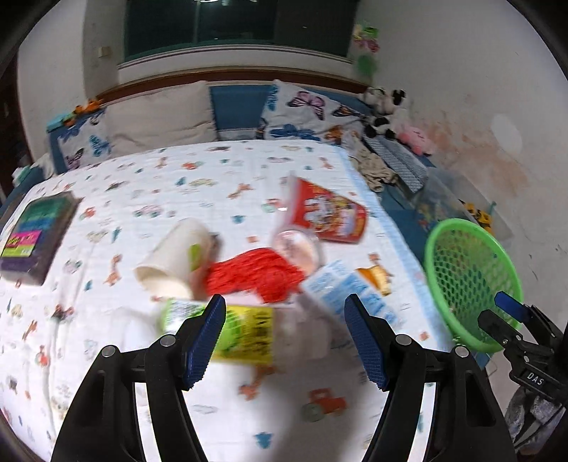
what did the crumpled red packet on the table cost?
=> can't tell from the photo
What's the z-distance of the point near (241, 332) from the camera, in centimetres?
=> ~17.0 cm.
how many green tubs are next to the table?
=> one
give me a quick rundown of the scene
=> A table with a white patterned cover holds a cluster of packages and white cup-like items, with a dark gripper reaching in from the bottom. Behind it is a bench seat with cushions under a window. Some soft toys and a green tub are off to the right.
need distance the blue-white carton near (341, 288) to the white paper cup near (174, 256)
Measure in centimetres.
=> ~16.9 cm.
